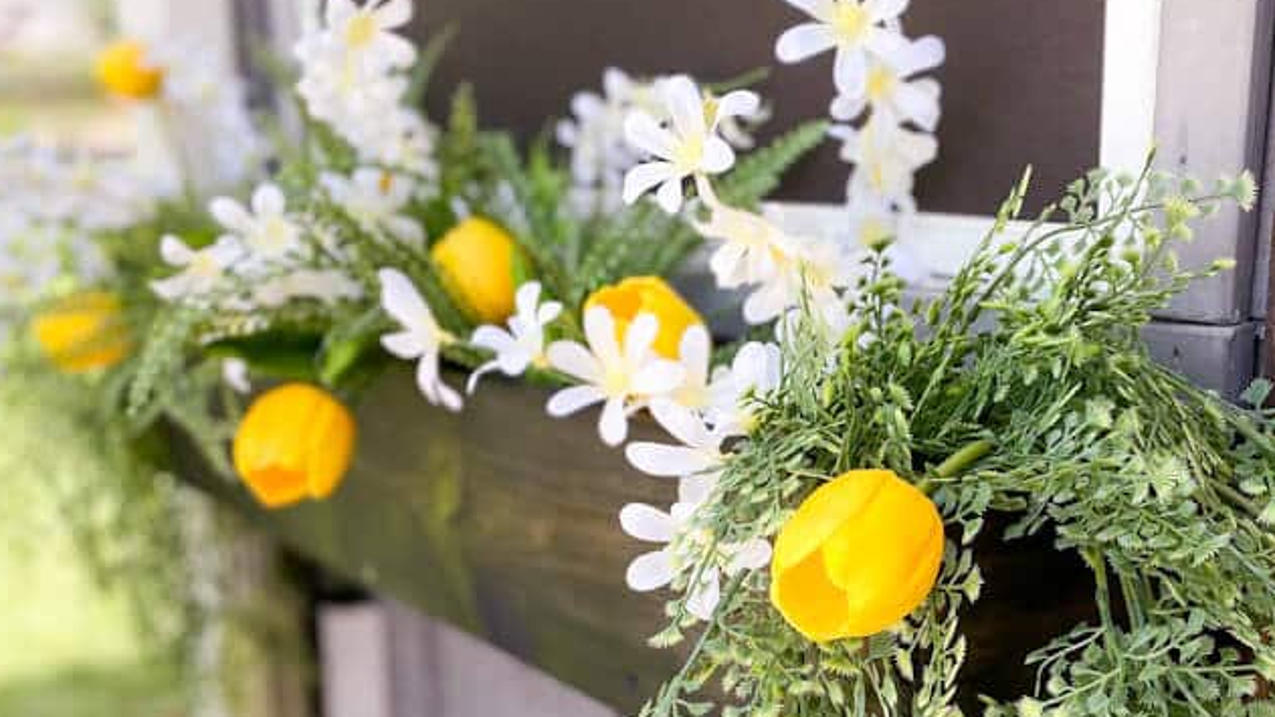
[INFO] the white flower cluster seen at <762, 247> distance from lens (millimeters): 834
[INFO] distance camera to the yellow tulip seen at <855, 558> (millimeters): 740
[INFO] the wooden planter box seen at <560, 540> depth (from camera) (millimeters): 968
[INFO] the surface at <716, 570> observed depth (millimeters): 788
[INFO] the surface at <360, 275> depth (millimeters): 1049
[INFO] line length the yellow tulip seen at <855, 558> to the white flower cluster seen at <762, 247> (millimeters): 152
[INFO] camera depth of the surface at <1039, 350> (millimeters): 794
